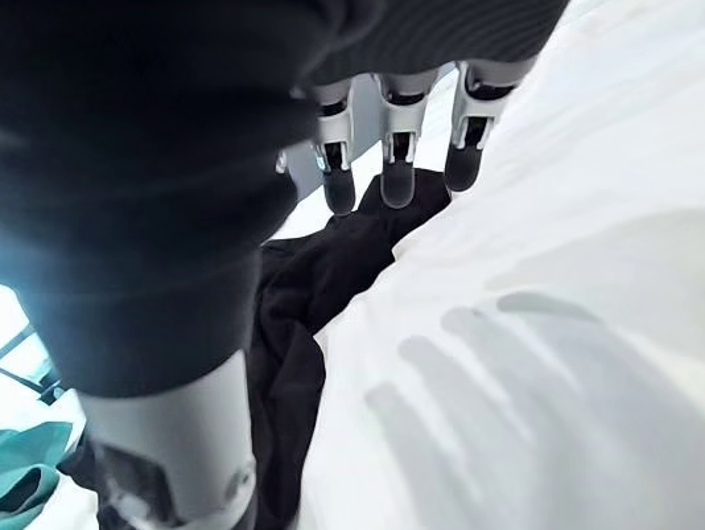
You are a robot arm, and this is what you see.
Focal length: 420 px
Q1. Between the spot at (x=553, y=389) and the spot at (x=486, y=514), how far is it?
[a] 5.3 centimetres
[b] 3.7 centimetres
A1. [a]

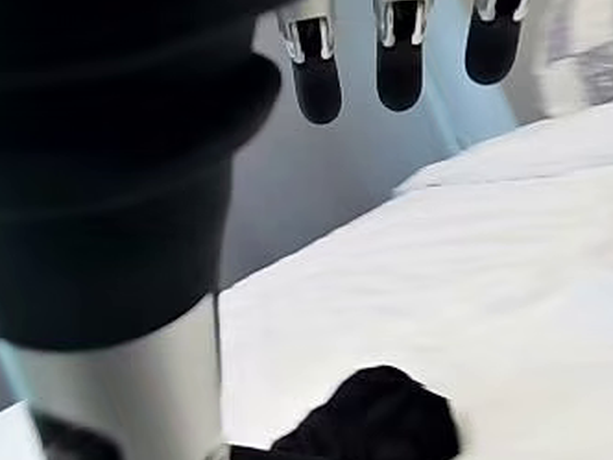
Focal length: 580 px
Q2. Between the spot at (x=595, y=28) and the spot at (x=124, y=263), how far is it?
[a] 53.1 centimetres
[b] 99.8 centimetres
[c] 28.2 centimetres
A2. [b]

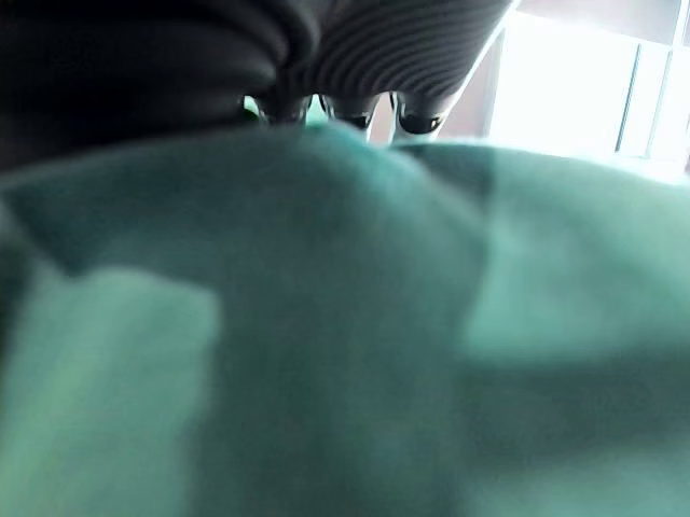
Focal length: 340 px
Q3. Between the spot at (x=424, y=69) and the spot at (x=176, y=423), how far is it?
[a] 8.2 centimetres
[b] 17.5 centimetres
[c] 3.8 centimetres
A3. [a]

